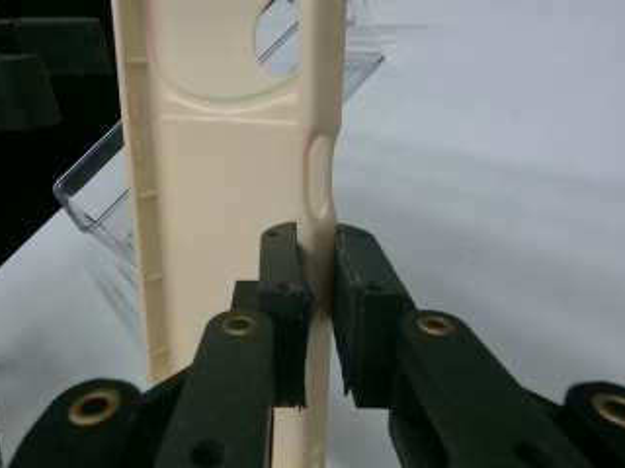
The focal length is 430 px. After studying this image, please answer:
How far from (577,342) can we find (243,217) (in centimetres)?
13.4

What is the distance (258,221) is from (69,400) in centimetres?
7.0

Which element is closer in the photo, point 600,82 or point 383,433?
point 383,433

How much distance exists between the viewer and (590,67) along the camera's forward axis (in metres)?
0.24

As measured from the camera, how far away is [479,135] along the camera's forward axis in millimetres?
248

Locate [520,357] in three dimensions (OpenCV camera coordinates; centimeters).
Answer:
(7.9, 4.8, 16.9)

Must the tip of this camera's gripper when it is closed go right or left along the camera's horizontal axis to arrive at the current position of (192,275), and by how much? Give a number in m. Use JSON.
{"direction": "left", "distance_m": 0.039}

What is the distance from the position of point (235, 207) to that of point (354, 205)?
0.488 feet

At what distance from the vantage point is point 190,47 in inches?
4.10

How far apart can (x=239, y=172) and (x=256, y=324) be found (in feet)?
0.17

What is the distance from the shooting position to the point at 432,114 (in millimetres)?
276

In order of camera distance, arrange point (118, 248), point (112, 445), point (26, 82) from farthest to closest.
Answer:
point (118, 248), point (26, 82), point (112, 445)

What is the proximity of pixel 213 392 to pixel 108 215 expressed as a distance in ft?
0.70

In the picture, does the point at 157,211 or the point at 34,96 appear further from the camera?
the point at 34,96

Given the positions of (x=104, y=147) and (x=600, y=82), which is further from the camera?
(x=104, y=147)

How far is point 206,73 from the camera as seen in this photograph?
10.4 centimetres

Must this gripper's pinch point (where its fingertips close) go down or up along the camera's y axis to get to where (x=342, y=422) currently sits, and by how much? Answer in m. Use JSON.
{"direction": "down", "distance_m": 0.072}

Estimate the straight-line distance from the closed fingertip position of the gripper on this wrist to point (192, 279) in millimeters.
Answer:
46

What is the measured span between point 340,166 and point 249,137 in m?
0.18

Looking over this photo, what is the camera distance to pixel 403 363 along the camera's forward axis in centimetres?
6.9

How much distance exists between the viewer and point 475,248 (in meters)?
0.21

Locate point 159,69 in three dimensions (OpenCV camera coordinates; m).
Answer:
(-0.042, -0.045, 0.113)

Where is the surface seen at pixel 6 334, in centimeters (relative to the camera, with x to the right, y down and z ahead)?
(-26.3, 8.7, 34.1)

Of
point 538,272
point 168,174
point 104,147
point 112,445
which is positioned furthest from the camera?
point 104,147

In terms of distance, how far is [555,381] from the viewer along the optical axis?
16.0cm

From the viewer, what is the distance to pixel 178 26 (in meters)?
0.10

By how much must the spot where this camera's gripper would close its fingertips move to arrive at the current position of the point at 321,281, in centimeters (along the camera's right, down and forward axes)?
(0.2, 0.2, -1.9)
